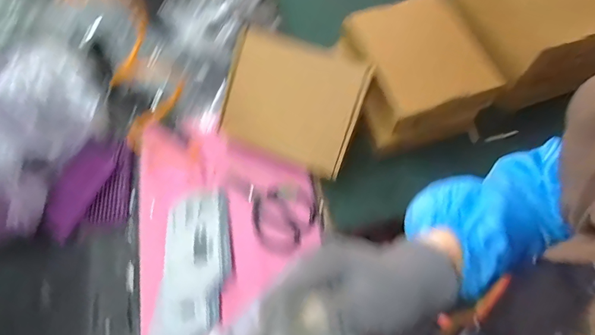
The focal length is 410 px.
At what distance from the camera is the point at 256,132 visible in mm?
674

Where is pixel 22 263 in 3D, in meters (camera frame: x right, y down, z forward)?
(-0.418, 0.146, 0.612)

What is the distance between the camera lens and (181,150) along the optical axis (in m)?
0.714

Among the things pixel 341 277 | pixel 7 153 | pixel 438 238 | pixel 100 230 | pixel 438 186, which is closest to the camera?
pixel 341 277

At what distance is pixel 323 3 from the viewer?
1370mm

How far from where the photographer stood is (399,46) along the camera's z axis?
0.737 meters

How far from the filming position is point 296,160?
0.672 m

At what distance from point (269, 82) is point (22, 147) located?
0.379 metres

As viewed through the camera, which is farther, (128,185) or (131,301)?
(128,185)

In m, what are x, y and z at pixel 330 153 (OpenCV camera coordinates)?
(0.051, -0.023, 0.663)

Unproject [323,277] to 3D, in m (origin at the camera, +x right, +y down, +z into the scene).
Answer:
(0.016, 0.071, 0.269)

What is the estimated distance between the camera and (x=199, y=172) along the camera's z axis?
699 millimetres

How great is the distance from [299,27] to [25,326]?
121.8cm

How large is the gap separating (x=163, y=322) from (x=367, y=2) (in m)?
1.117

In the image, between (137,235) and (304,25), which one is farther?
(304,25)

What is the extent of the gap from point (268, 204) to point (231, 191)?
0.222 ft

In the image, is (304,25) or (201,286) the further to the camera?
(304,25)

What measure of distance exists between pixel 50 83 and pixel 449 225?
0.633 m

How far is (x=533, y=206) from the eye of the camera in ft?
1.180

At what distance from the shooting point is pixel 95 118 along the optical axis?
694mm

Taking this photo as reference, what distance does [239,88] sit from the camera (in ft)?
2.164

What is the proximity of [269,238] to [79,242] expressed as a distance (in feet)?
0.994

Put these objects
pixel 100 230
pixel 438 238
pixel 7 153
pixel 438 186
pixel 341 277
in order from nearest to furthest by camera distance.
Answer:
pixel 341 277 < pixel 438 238 < pixel 438 186 < pixel 7 153 < pixel 100 230
